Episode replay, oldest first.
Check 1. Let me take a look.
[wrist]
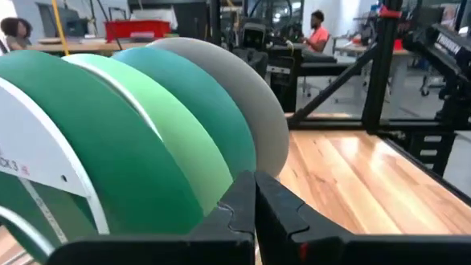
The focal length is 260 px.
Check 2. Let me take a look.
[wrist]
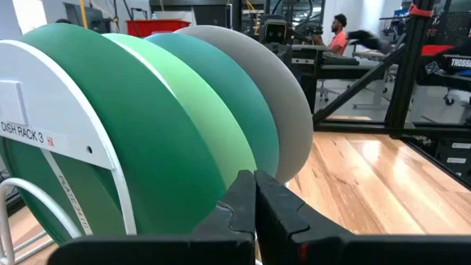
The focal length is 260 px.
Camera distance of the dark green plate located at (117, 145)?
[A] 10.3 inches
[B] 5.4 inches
[B]
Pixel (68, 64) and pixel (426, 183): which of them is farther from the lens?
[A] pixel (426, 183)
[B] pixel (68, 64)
[A]
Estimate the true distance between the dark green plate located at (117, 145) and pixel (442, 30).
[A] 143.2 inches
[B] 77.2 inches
[A]
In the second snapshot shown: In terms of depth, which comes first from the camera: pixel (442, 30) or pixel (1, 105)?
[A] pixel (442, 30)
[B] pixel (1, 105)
[B]
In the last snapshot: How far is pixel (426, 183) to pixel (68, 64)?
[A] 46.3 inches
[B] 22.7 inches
[B]
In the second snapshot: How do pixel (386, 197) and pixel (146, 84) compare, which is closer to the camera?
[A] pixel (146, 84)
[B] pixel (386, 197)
[A]
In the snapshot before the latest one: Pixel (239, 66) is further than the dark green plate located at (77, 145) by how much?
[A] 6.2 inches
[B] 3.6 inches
[A]
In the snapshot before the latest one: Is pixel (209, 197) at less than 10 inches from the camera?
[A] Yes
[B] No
[A]
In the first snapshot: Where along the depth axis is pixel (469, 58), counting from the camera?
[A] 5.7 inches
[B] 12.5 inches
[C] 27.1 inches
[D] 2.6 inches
[C]
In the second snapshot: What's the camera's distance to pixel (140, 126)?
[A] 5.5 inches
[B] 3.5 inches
[A]
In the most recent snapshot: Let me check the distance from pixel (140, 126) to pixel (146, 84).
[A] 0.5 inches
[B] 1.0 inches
[B]
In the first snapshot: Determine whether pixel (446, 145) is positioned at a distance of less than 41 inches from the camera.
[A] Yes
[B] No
[A]
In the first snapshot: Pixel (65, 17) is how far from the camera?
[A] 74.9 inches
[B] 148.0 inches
[B]
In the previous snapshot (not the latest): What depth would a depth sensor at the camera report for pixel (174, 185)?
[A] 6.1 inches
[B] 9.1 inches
[A]
